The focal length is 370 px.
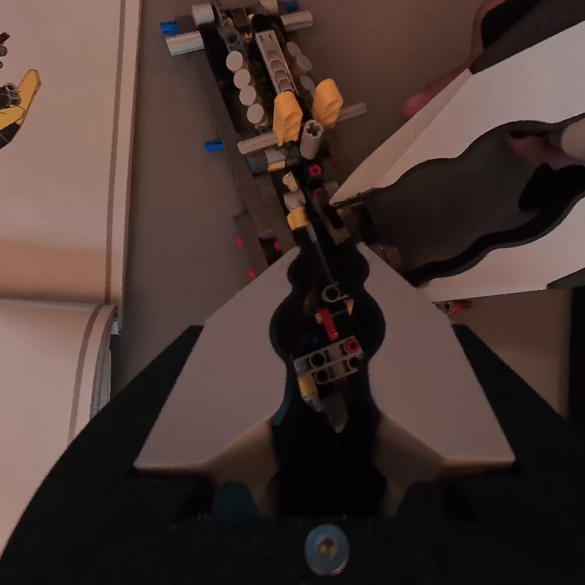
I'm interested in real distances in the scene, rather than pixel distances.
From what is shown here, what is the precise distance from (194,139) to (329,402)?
142 mm

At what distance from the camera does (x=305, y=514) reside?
17.0 cm

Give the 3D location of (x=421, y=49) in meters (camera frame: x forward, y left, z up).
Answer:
(0.207, -0.076, 0.141)

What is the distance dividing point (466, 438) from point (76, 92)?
216mm

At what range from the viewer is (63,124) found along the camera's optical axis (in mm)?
184

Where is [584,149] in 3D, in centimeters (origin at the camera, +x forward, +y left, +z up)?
(13.1, -11.4, 5.6)

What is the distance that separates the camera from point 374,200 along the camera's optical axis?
7.62 inches

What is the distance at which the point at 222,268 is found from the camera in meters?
0.184

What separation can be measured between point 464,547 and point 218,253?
0.519 ft

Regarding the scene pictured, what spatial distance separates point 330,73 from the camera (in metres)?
0.201

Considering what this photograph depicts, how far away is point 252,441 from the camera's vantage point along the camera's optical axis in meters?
0.069

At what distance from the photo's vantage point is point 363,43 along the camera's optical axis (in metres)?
0.204

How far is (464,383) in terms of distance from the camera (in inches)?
3.00

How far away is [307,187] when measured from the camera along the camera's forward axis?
0.524ft

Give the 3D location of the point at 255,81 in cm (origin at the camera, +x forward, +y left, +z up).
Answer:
(16.0, 1.4, 9.0)
